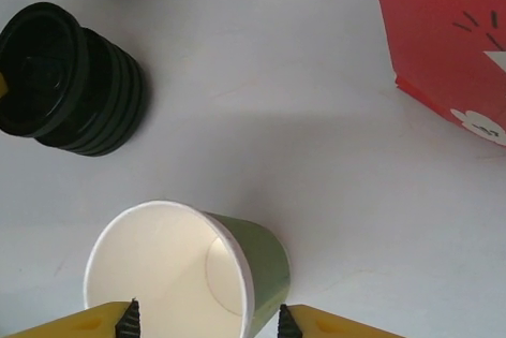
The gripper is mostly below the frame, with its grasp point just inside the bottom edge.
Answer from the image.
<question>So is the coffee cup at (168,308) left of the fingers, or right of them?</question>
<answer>Left</answer>
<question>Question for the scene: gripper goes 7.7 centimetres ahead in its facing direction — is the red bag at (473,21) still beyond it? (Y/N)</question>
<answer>N</answer>
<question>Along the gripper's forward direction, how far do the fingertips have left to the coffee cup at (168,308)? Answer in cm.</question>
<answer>Around 11.3 centimetres</answer>
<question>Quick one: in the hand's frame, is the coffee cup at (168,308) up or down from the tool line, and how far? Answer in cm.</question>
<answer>Down by 10.7 centimetres</answer>
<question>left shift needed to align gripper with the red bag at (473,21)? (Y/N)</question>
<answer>N</answer>
